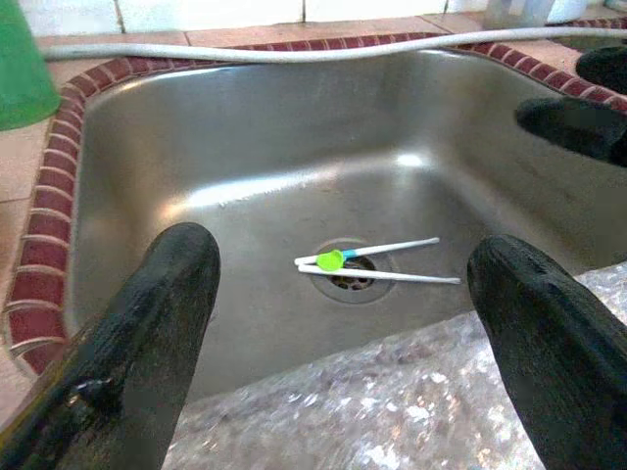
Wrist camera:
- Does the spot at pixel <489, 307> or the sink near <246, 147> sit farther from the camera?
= sink near <246, 147>
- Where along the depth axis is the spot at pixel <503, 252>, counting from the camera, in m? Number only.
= 0.092
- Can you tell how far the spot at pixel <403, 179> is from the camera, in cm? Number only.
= 49.9
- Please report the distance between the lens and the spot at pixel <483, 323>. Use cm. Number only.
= 9.5
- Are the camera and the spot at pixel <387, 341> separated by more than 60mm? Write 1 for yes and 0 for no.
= 1
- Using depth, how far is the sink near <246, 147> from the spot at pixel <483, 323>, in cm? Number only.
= 37.0
